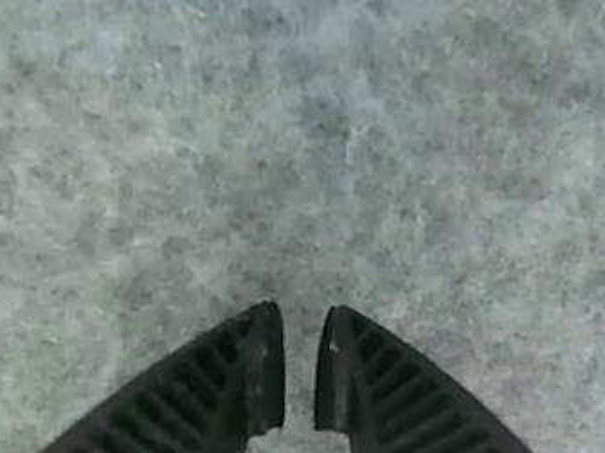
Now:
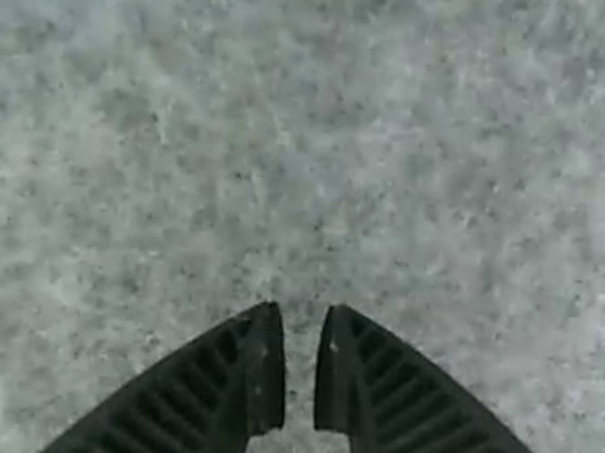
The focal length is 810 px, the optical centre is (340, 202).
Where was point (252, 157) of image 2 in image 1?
[423, 199]
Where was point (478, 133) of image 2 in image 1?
out of view
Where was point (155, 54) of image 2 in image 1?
[368, 76]
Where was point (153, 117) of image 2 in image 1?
[344, 135]
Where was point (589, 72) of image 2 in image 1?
out of view
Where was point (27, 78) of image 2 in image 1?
[241, 60]
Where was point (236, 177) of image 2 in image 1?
[402, 213]
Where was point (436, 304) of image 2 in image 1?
[541, 384]
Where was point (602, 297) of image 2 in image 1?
out of view
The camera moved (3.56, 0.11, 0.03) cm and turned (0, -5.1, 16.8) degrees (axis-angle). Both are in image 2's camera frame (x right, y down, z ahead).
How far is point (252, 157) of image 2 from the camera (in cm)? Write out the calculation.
Match in image 1: (423, 199)
Lens distortion: small
With the camera's turn undone = (423, 199) rotated by (0, 5.1, -16.8) degrees = (491, 164)
Parallax in x = 491 - 252 = 239 px
Pixels from centre = 491 - 340 = 151 px
Depth = (focal length * move right - pixels from centre * move ahead) / parallax = (810 * 3.56 - 151 * 0.03) / 239 = (2883.6 - 4.53) / 239 = 2879.07 / 239 = 12.0 cm
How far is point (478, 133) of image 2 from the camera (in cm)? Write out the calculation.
Match in image 1: out of view, so can't triangulate
Depth by eye: about 12.4 cm
